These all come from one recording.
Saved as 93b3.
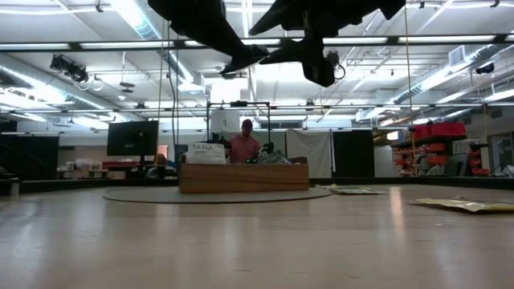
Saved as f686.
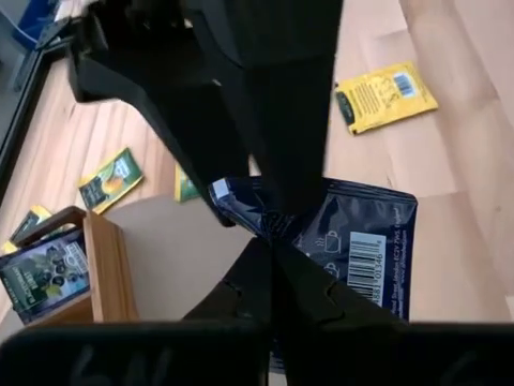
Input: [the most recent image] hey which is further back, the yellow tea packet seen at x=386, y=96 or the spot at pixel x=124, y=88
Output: the yellow tea packet seen at x=386, y=96
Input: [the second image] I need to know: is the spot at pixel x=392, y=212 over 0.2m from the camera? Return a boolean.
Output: false
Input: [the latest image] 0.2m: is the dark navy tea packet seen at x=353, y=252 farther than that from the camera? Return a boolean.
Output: false
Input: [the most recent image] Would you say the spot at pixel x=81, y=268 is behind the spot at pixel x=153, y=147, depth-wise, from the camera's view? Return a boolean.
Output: false
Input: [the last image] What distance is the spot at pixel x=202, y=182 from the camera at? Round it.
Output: 0.12m
